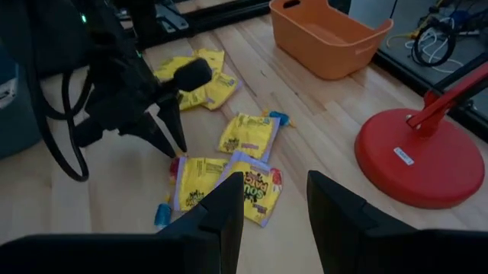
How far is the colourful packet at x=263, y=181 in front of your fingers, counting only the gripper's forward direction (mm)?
178mm.
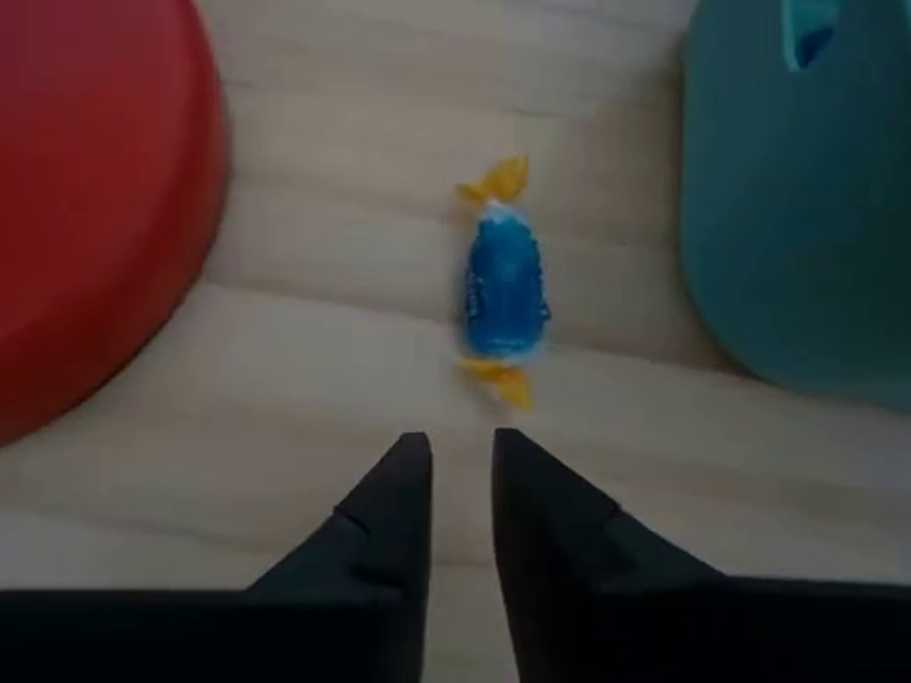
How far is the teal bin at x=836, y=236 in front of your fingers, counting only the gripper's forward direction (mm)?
7mm.
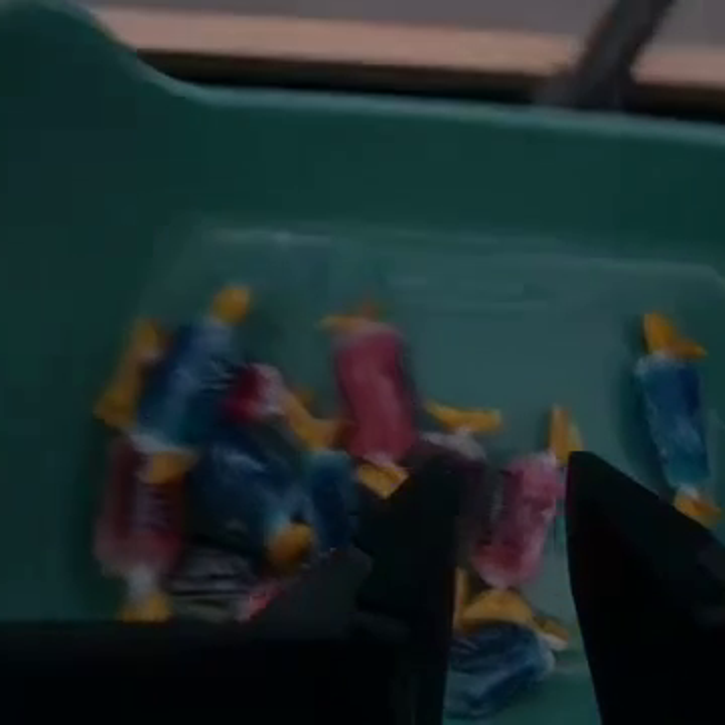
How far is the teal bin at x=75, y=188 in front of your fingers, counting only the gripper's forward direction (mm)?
47mm.
